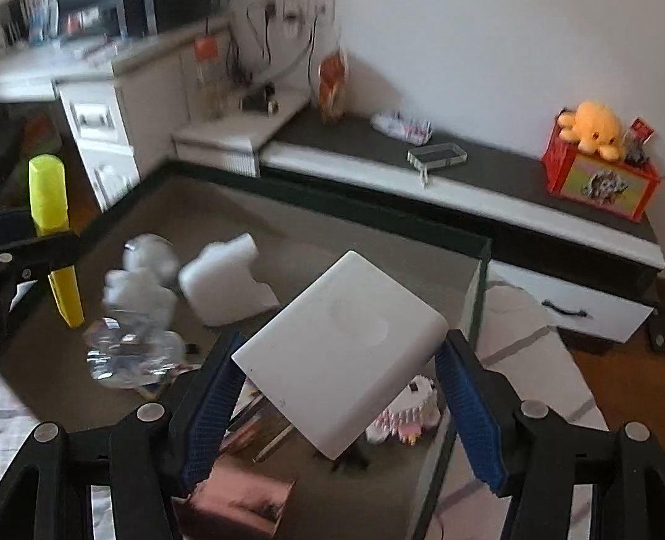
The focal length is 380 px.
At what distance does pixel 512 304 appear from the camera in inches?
10.59

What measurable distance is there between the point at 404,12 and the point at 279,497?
44.25 inches

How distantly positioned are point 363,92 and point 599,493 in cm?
120.9

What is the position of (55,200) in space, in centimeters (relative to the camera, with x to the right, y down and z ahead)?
(-13.1, -3.0, 14.3)

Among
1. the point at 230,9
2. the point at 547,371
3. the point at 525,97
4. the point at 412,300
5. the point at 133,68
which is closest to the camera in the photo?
the point at 412,300

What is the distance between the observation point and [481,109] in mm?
1005

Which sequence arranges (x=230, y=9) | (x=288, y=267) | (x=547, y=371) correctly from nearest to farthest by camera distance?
(x=547, y=371), (x=288, y=267), (x=230, y=9)

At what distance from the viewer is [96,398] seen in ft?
0.663

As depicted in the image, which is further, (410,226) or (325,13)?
(325,13)

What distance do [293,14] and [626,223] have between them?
116.4cm

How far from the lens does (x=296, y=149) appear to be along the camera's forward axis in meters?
0.994

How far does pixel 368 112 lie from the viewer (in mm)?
1147

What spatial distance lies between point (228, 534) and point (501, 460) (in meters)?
0.122

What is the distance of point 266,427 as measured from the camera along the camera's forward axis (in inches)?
7.97

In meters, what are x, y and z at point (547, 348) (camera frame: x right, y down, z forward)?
(0.154, 0.059, 0.240)

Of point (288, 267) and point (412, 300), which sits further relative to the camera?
point (288, 267)

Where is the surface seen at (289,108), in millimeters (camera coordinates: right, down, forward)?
(-133, -491, 1090)

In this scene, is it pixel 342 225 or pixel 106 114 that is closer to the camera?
pixel 342 225

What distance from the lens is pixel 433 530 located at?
164mm

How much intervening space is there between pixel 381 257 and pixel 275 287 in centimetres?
8.1

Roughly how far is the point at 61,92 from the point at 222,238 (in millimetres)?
971

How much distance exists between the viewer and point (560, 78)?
2.754ft

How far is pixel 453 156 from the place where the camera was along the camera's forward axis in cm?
98.2
